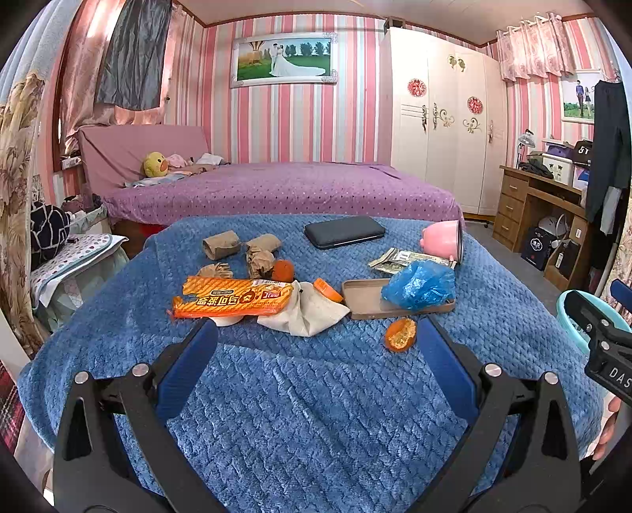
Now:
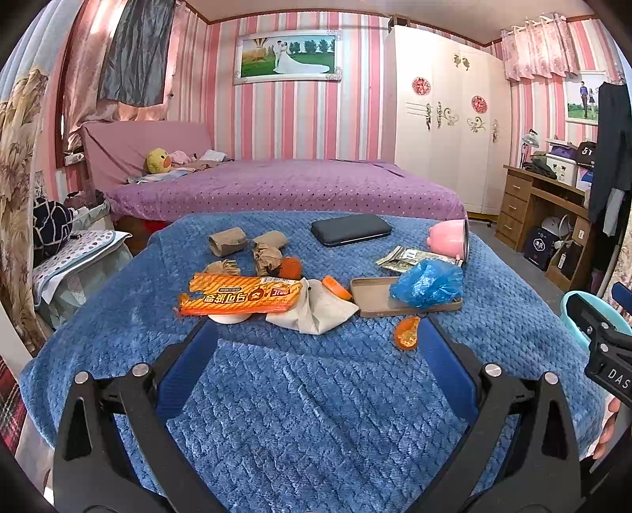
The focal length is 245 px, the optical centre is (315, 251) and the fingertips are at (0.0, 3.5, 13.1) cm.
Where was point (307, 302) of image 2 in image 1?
[298, 305]
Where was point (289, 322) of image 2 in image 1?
[280, 324]
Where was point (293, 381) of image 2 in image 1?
[283, 382]
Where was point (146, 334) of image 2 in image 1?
[140, 336]
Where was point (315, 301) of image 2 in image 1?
[306, 304]
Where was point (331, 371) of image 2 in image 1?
[321, 373]
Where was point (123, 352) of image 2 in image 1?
[117, 354]
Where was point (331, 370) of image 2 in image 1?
[320, 372]
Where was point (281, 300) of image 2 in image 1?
[272, 303]
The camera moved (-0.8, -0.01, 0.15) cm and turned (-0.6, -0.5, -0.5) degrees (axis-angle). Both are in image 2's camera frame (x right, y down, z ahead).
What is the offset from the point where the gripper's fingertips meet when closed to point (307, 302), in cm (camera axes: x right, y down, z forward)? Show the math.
Same point in image 1: (298, 305)
Lens distortion: small
Corrected for the turn = (298, 305) rotated by (0.6, 0.5, 0.5) degrees = (300, 302)
Shift in x = 300 - 307 = -7 px, too small to triangulate
Estimated depth ≈ 25.7 cm
Right of the camera ≈ -0.9 cm
Down from the camera ≈ 5.5 cm
From the fingertips = (right, down, depth) - fingertips = (-0.9, 5.5, 25.7) - (0.0, 3.5, 13.1) = (-0.9, 2.0, 12.6) cm
If I closed now, would that point be between the fingertips? no
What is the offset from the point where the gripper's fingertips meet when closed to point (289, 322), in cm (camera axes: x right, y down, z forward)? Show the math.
Same point in image 1: (280, 324)
Lens distortion: small
Corrected for the turn = (280, 324) rotated by (0.6, 0.5, 0.5) degrees = (282, 321)
Shift in x = 282 - 289 = -7 px, too small to triangulate
Estimated depth ≈ 23.5 cm
Right of the camera ≈ -2.6 cm
Down from the camera ≈ 7.0 cm
From the fingertips = (right, down, depth) - fingertips = (-2.6, 7.0, 23.5) - (0.0, 3.5, 13.1) = (-2.6, 3.5, 10.4) cm
If I closed now, would that point be between the fingertips? no
